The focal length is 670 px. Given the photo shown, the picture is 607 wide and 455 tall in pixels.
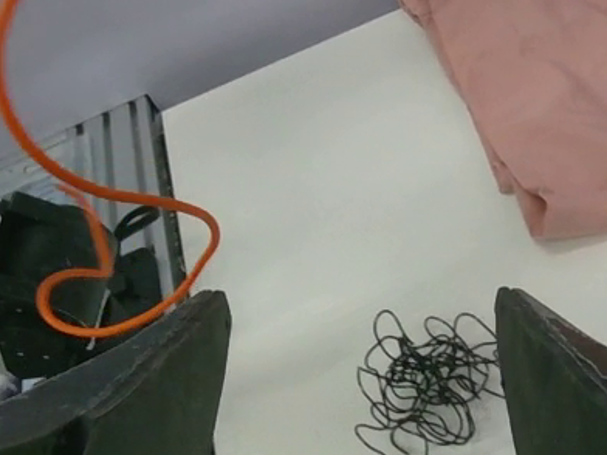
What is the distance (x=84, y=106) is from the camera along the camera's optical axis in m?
0.704

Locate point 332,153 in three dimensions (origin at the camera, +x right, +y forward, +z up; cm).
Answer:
(2.5, 55.8, 6.1)

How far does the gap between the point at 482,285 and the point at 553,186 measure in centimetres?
8.2

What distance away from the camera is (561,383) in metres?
0.097

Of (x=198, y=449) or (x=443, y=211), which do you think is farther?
(x=443, y=211)

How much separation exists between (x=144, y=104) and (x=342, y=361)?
0.383m

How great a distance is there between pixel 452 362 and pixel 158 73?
0.445 meters

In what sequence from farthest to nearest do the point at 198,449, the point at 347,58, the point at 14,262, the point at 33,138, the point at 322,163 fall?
the point at 33,138 → the point at 347,58 → the point at 322,163 → the point at 14,262 → the point at 198,449

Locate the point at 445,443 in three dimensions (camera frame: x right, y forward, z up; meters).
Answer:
(0.082, 0.379, -0.124)

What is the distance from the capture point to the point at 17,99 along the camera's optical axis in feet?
2.236

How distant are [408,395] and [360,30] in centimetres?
38.4

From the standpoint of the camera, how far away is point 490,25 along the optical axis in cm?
54.2

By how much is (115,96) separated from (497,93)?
1.296ft

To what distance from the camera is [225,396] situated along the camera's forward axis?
45.3 cm

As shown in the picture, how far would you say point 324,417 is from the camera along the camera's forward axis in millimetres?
418

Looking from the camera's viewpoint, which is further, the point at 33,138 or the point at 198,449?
the point at 33,138

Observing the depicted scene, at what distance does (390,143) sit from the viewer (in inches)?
21.38

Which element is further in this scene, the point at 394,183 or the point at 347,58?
the point at 347,58

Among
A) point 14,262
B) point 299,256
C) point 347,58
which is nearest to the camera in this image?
point 14,262

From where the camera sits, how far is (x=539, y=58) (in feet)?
1.680

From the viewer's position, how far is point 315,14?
0.684 m

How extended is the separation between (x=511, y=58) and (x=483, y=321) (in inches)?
8.90

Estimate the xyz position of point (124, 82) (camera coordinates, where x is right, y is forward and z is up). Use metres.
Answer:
(-0.178, 0.695, 0.147)
